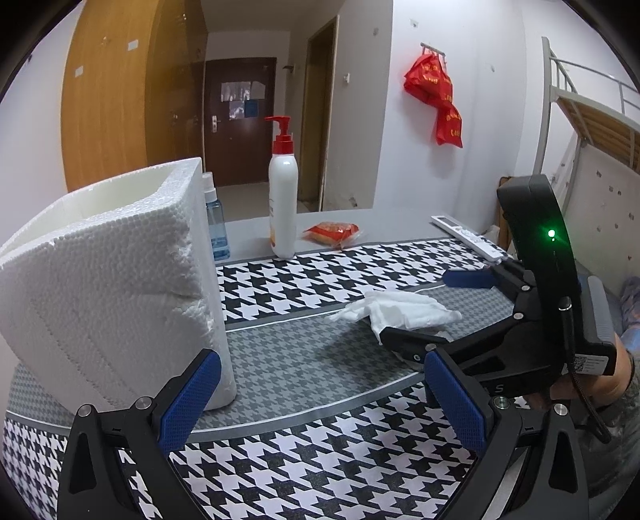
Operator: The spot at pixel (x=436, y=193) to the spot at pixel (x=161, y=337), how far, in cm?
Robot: 176.4 centimetres
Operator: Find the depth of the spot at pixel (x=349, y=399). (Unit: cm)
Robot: 18.5 centimetres
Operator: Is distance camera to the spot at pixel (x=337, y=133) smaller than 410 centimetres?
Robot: Yes
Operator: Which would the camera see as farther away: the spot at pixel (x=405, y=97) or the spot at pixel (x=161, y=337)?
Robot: The spot at pixel (x=405, y=97)
